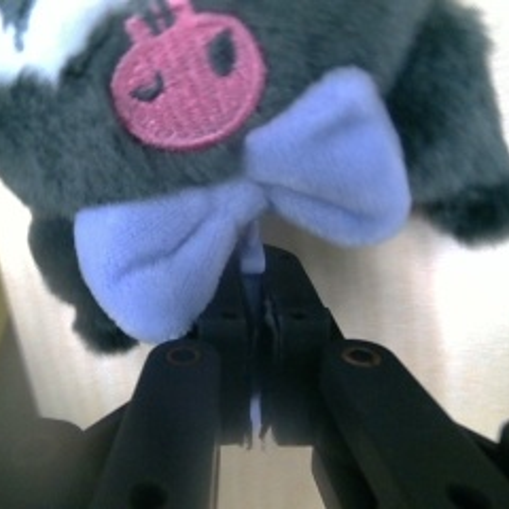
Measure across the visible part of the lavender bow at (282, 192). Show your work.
Physical size ≈ 5.1 cm
Opposite edges: (89, 289), (396, 136)
Size in the image = √((396 - 89)² + (289 - 136)²) = 343 px
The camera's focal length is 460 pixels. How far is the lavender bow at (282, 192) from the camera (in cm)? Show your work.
Depth = focal length × physical size / size in the image = 460 × 5.1 / 343 = 6.8 cm
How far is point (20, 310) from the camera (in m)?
0.127
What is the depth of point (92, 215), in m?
0.068
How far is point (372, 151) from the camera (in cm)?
6.3
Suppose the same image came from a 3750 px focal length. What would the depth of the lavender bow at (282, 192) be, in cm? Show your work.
Depth = focal length × physical size / size in the image = 3750 × 5.1 / 343 = 55.8 cm
